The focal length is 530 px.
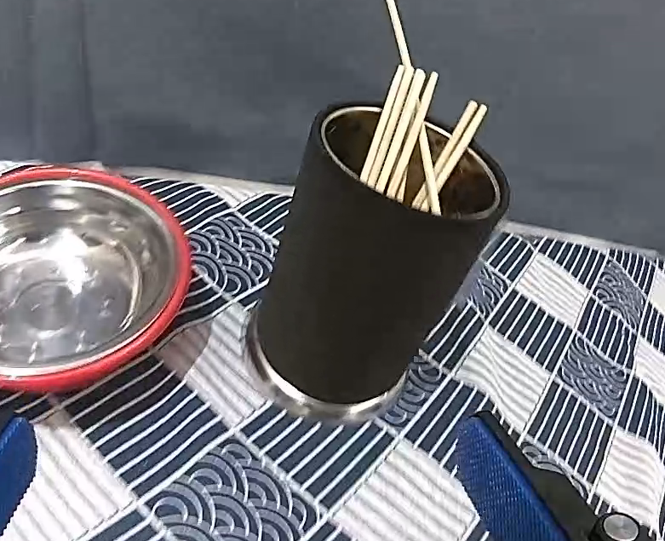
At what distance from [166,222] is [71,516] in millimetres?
188

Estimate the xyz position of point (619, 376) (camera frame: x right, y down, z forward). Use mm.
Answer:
(275, 97, 435)

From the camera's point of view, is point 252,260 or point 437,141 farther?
point 252,260

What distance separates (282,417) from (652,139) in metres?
0.47

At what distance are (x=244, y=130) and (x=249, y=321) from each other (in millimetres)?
171

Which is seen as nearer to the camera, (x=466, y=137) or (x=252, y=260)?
(x=466, y=137)

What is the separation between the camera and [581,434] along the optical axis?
1.226 feet

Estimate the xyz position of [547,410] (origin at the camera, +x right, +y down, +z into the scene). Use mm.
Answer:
(173, 108, 381)

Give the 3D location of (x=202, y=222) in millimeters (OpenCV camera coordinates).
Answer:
(-106, -39, 418)

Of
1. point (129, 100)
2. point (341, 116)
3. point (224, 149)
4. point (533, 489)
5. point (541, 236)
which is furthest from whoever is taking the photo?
point (541, 236)

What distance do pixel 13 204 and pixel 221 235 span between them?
0.17m

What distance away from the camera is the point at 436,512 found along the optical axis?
295 mm

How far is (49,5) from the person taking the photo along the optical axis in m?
0.32

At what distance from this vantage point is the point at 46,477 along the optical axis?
237mm

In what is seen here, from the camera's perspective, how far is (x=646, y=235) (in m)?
0.58

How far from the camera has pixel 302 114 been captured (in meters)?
0.42

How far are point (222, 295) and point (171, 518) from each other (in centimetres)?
16.9

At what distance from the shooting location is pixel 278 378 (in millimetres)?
324

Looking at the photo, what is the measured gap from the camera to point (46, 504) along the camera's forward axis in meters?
0.23

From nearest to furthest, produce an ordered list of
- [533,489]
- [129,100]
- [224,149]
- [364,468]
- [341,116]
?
[533,489], [341,116], [364,468], [129,100], [224,149]

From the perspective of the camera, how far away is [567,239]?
0.56m

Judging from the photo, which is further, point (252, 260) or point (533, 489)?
point (252, 260)

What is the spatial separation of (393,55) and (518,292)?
0.799ft
